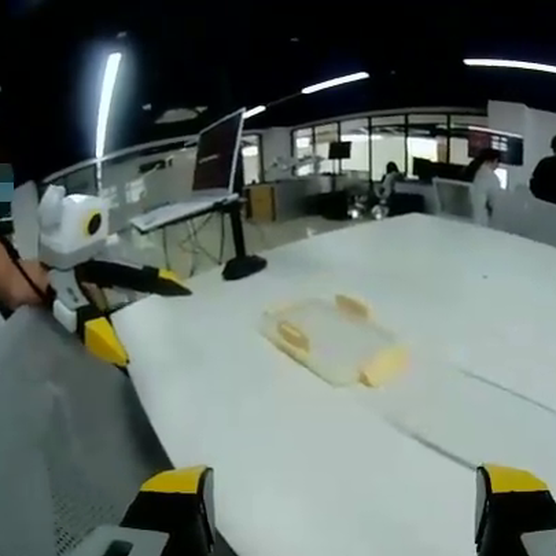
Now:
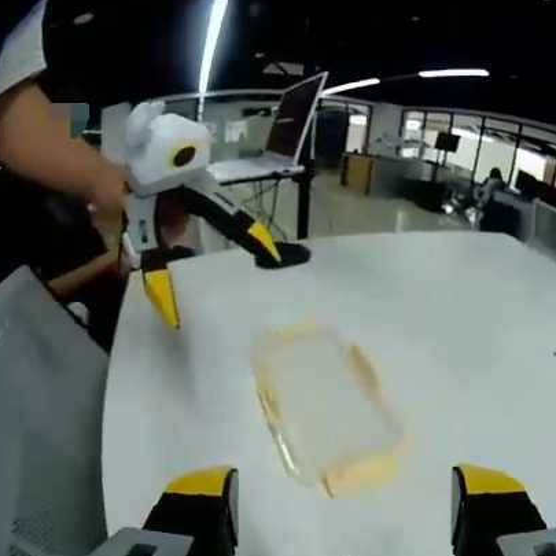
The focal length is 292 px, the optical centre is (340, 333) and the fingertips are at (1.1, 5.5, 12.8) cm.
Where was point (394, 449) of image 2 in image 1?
[398, 345]
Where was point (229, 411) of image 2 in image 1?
[261, 368]
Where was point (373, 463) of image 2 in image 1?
[387, 355]
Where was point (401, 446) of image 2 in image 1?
[402, 343]
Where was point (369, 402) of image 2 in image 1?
[365, 327]
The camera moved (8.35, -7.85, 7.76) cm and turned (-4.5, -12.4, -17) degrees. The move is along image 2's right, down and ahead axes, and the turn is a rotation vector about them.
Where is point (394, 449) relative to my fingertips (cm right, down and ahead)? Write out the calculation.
In image 1: (398, 345)
Lens distortion: too large to triangulate
Estimated depth ≈ 23.8 cm
Right of the camera ≈ 4.7 cm
Down from the camera ≈ 10.2 cm
Offset = (right, down, depth) - fingertips = (4.7, 10.2, 23.8) - (1.1, 5.5, 12.8) = (3.6, 4.7, 11.0) cm
Between the fingers? no
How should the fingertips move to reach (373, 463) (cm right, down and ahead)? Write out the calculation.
In image 1: (387, 355)
Lens distortion: too large to triangulate
Estimated depth ≈ 22.6 cm
Right of the camera ≈ 2.7 cm
Down from the camera ≈ 10.9 cm
Offset = (right, down, depth) - fingertips = (2.7, 10.9, 22.6) - (1.1, 5.5, 12.8) = (1.6, 5.4, 9.8) cm
Between the fingers? no
